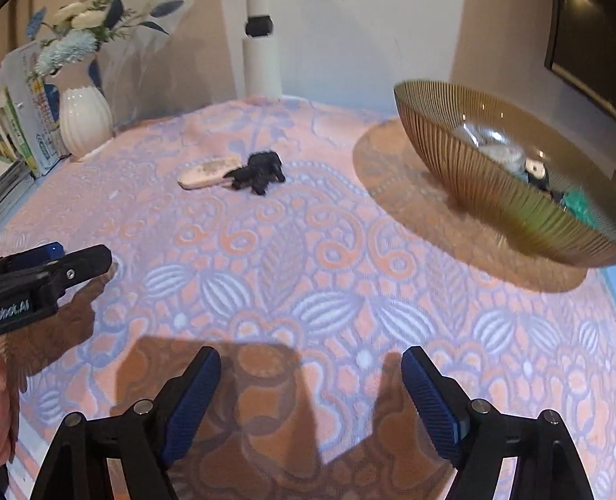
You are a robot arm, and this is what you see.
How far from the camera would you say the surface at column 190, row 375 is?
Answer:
Depth: 0.08 meters.
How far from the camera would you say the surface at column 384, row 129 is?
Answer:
Depth: 0.28 meters.
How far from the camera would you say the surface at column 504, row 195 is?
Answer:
Depth: 0.12 meters.
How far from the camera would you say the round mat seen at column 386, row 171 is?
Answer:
Depth: 0.23 meters.
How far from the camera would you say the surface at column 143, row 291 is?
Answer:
Depth: 0.14 meters.
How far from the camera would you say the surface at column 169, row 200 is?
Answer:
Depth: 0.20 meters.
